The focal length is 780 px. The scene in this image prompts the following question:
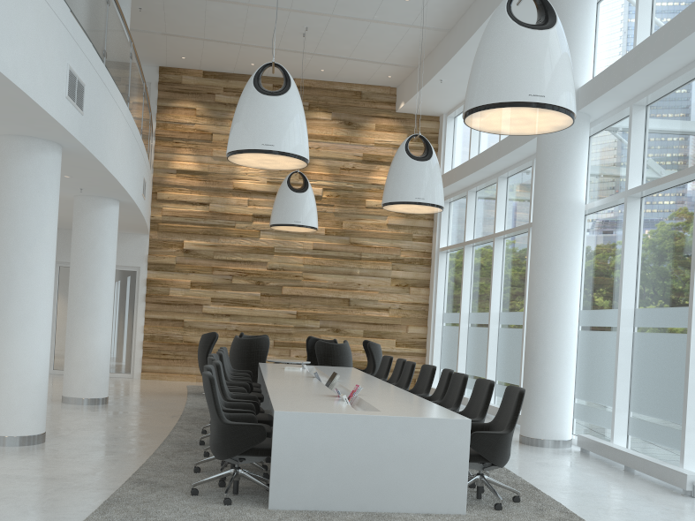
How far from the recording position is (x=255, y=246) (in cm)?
1702

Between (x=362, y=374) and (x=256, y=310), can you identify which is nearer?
(x=362, y=374)

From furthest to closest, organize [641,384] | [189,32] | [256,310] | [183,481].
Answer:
[256,310] → [189,32] → [641,384] → [183,481]

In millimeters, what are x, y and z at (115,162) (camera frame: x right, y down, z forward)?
(-2924, -1230, 10009)

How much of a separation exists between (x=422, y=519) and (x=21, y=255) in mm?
4829

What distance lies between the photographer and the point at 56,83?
718cm

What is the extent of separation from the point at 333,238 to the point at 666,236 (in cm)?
938

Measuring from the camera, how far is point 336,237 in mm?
17242

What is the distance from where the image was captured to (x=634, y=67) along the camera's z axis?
8622 millimetres

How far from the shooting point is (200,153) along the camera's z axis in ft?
56.1

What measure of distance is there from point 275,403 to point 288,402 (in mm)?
213

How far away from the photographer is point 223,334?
55.3 feet

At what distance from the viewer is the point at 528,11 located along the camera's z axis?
11.8 m

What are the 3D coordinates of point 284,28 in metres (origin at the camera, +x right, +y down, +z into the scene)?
(-1.13, -4.18, 14.57)

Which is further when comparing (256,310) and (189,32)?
(256,310)

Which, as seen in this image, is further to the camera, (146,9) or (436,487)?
(146,9)

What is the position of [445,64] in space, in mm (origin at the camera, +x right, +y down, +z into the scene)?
(1751, -3491, 14313)

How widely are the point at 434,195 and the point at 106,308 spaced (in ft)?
16.9

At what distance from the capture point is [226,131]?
17192 mm

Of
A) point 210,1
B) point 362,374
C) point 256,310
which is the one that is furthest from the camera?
point 256,310

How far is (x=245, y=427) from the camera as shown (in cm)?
577

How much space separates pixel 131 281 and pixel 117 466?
33.9ft

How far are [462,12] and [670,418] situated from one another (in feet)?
25.9
